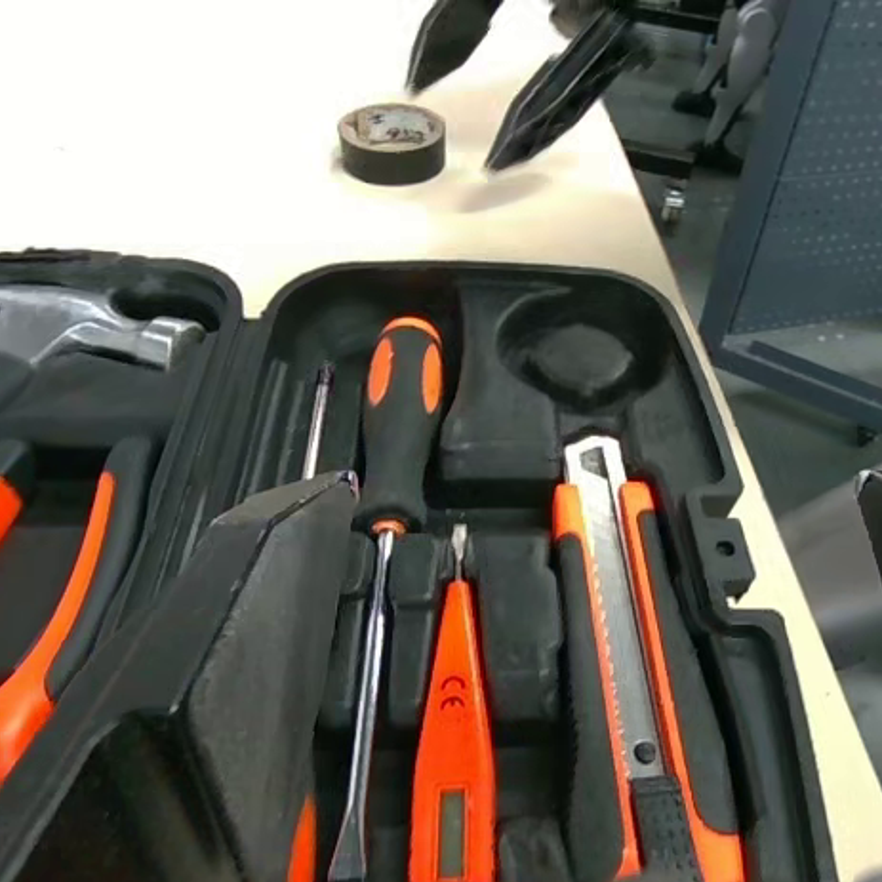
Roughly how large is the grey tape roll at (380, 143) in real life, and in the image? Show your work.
Actual size ≈ 4.7 cm
Edge pixels: (341, 143), (444, 143)
Size in pixels = 444 − 341 = 103 px
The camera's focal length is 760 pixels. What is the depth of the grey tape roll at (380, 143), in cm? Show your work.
Depth = focal length × actual size / size in pixels = 760 × 4.7 / 103 = 34.7 cm
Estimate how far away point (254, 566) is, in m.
0.071
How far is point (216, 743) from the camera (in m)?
0.061
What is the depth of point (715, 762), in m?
0.166
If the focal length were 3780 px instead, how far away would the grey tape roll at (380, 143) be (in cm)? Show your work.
Depth = focal length × actual size / size in pixels = 3780 × 4.7 / 103 = 172.5 cm
